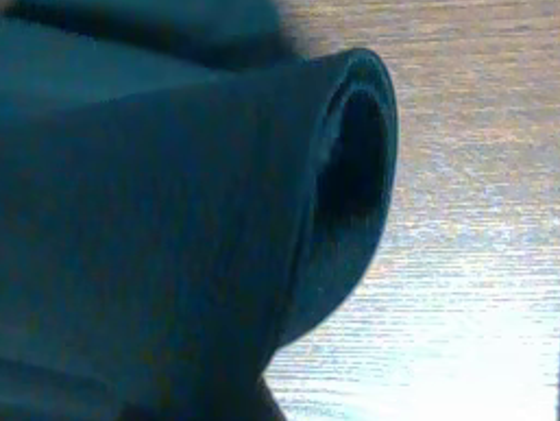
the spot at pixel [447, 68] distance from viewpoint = 337 mm.
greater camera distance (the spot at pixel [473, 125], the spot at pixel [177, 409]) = The spot at pixel [473, 125].
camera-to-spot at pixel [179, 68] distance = 320 mm.
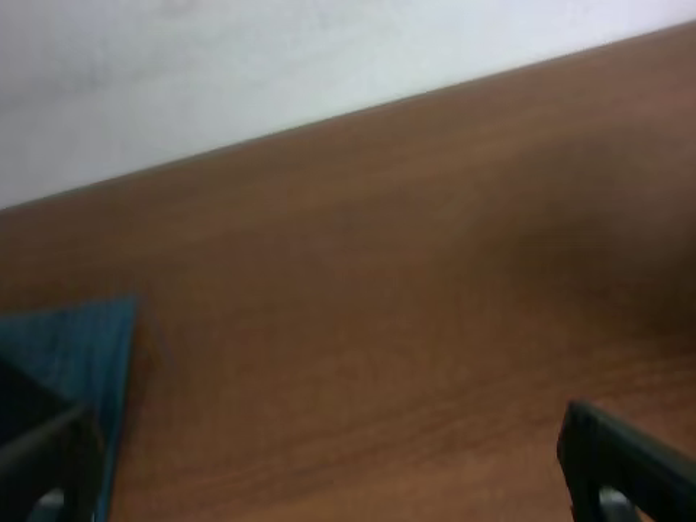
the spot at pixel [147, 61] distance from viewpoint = 496 mm.
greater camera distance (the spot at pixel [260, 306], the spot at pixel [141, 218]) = The spot at pixel [141, 218].
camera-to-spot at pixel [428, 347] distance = 383 mm.
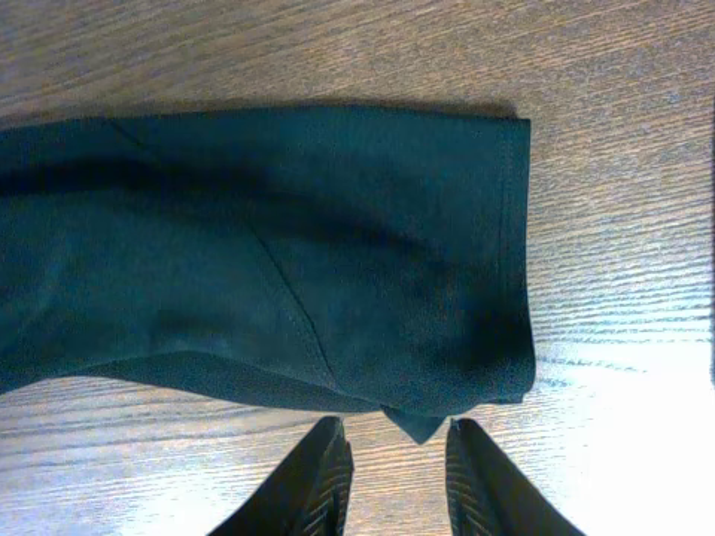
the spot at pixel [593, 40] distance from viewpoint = 185 mm.
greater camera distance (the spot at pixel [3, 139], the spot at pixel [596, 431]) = The spot at pixel [3, 139].
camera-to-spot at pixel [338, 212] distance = 212 mm.
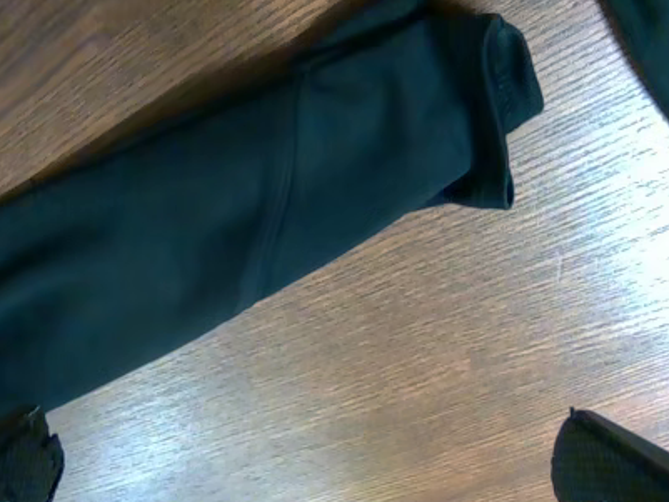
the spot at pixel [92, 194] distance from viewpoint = 203 mm.
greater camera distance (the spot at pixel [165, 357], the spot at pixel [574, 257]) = The spot at pixel [165, 357].
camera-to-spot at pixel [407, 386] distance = 235 mm.
